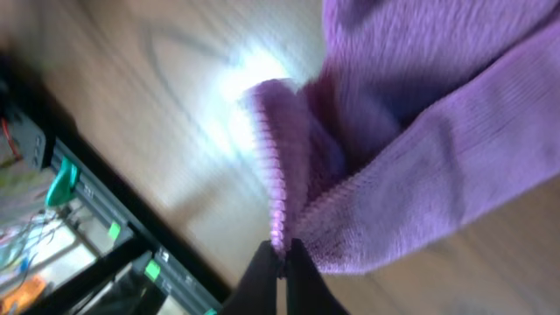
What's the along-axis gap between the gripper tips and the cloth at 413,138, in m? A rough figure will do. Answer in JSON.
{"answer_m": 0.08}
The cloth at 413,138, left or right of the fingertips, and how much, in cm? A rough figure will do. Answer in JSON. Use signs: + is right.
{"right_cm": 8}
